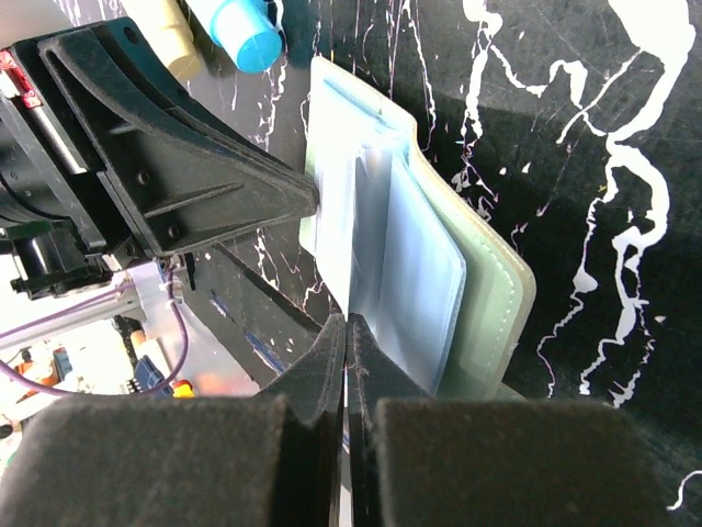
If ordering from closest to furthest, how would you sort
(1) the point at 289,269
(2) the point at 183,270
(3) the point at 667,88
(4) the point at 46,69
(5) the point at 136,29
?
(3) the point at 667,88 → (4) the point at 46,69 → (5) the point at 136,29 → (1) the point at 289,269 → (2) the point at 183,270

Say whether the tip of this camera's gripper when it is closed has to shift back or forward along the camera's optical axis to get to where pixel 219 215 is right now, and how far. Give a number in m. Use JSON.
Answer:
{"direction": "forward", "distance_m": 0.059}

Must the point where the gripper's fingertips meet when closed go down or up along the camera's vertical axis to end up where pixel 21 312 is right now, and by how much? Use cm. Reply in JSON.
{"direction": "down", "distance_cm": 5.6}

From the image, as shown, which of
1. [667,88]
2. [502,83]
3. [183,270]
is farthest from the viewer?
[183,270]

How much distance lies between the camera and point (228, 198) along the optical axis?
0.202 m

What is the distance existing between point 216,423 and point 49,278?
1.570 ft

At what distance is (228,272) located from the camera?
38.6 centimetres

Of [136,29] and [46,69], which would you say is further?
[136,29]

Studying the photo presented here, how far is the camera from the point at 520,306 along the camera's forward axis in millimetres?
106

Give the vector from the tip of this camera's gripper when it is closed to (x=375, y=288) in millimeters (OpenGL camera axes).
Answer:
(10, 12, -8)

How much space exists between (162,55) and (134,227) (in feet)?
0.435

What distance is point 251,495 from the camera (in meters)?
0.029

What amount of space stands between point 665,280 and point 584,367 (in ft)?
0.132

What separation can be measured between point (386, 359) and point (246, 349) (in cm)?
32.9

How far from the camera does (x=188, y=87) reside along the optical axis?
0.317 m

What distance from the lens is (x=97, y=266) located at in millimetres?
447

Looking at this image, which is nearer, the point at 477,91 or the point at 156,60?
the point at 477,91

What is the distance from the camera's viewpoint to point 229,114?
0.280 m

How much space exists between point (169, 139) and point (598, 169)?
0.160 m

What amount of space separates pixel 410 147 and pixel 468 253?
46 mm

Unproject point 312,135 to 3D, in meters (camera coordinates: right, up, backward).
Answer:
(-0.019, 0.063, -0.203)

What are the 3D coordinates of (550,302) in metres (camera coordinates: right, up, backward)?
(0.066, -0.011, -0.143)

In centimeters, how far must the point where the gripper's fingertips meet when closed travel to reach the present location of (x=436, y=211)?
5.1

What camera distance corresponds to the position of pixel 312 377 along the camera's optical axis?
0.090 metres

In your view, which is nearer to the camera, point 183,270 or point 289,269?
point 289,269

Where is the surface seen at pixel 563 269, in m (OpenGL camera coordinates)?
(0.067, -0.001, -0.136)

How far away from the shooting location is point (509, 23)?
4.89 inches
